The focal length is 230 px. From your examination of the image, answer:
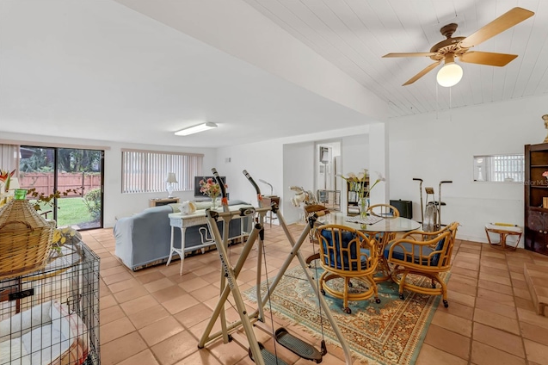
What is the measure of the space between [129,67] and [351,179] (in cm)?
263

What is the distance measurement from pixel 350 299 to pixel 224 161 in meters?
6.20

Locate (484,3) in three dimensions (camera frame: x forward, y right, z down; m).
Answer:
(1.87, 1.69, -1.44)

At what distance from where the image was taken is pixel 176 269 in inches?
127

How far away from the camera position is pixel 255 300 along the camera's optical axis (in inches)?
94.5

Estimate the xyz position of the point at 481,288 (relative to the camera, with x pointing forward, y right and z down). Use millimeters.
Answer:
(2601, 2312, 1184)

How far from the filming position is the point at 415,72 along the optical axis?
9.96 ft

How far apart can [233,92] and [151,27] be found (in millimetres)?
1207

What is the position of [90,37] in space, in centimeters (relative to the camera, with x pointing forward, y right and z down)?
(165, -129, -102)

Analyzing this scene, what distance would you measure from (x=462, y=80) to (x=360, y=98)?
141 centimetres

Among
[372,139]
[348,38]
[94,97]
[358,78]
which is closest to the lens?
[348,38]

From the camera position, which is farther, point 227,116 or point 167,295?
point 227,116

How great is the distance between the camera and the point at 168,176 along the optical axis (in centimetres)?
644

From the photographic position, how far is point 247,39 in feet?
6.39

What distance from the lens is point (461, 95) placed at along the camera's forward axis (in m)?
3.87

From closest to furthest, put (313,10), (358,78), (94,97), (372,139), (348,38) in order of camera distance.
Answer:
(313,10) → (348,38) → (94,97) → (358,78) → (372,139)

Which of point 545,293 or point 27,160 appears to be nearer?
point 545,293

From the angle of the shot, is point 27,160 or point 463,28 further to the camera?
point 27,160

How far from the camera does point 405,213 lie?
16.2 ft

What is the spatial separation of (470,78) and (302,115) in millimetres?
2383

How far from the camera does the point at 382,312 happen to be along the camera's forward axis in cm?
214

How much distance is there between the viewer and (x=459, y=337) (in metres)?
1.83

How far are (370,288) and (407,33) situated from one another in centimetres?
251
